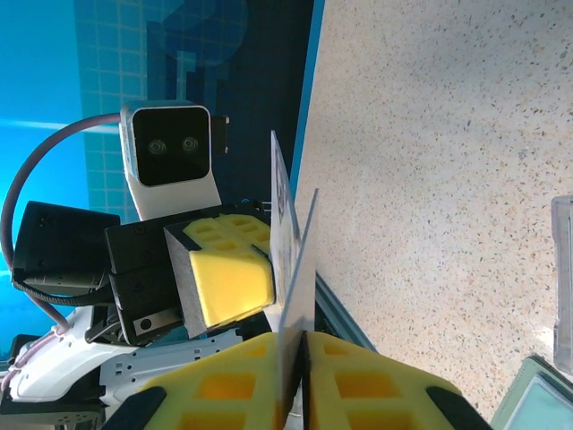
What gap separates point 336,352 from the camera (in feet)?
0.251

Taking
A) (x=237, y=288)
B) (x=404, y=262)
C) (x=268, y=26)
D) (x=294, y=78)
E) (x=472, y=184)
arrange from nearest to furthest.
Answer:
(x=237, y=288) → (x=472, y=184) → (x=404, y=262) → (x=268, y=26) → (x=294, y=78)

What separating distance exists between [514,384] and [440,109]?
0.843 feet

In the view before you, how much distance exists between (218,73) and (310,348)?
68.9 cm

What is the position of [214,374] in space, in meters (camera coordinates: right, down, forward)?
(-0.015, 0.031, 0.070)

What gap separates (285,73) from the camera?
2.354ft

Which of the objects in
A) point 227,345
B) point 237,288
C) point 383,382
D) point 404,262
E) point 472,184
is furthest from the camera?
point 227,345

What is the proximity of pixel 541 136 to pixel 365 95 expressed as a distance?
0.868 feet

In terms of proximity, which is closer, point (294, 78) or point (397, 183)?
point (397, 183)

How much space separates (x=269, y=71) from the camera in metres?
0.705

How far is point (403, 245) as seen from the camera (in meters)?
0.410

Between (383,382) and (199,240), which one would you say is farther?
(199,240)

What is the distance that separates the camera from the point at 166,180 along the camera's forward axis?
0.193 metres

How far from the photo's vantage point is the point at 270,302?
143 millimetres

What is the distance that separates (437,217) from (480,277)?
7.5 centimetres

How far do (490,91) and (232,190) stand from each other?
563 millimetres

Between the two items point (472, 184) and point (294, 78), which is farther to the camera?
point (294, 78)

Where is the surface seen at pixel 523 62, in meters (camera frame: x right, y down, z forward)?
(0.186, -0.123, 0.274)

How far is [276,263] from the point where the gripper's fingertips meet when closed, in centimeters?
4.2

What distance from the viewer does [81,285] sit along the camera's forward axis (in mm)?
242

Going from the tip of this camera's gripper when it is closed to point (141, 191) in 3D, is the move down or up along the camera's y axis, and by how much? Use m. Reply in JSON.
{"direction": "up", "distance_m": 0.049}

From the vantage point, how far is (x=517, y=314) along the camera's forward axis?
277mm

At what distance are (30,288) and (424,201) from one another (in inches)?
14.03

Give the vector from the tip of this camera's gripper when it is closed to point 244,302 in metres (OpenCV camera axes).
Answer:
(-0.019, 0.000, 0.051)

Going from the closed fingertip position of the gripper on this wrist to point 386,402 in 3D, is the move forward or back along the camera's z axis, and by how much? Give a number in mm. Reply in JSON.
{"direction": "back", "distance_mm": 35}

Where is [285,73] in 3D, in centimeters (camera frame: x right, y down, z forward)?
(-0.5, -29.8, 71.7)

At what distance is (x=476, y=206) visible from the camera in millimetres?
314
